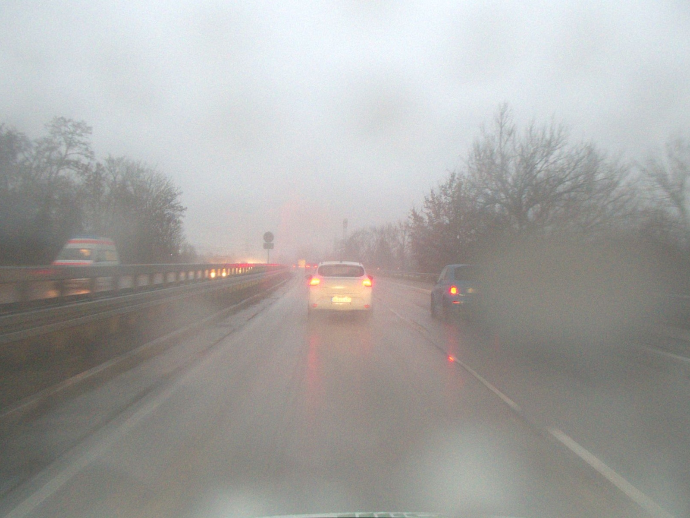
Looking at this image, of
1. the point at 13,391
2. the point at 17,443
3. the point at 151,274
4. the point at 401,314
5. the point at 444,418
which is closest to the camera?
the point at 17,443

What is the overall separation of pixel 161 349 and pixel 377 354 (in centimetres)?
673

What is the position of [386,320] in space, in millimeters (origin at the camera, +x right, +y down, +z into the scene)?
(1012, 1427, 17051)

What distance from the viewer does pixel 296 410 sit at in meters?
7.09

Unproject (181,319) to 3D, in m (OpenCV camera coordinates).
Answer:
(-3.89, 1.37, 16.62)

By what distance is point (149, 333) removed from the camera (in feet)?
42.7

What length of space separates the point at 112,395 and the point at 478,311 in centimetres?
1183

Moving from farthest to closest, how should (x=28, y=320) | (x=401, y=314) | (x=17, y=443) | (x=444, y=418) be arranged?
(x=401, y=314) → (x=28, y=320) → (x=444, y=418) → (x=17, y=443)

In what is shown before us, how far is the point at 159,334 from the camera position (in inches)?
519

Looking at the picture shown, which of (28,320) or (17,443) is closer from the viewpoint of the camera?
(17,443)

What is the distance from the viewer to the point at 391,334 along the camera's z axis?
17074mm

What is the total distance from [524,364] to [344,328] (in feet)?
15.5

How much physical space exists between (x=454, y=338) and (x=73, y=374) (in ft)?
36.4

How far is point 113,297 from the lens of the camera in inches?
520

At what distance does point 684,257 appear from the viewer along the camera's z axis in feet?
89.5

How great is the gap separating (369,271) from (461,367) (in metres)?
3.42

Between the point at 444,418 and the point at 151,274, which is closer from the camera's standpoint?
the point at 444,418

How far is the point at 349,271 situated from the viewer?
1717 centimetres

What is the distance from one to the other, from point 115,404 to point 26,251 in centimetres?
4518

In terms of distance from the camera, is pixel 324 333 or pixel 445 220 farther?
pixel 445 220

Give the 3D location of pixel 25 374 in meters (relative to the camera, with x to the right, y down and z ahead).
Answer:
(-3.94, 1.36, 8.66)

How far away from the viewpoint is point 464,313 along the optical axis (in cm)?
1792

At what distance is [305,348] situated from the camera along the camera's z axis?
1696 centimetres
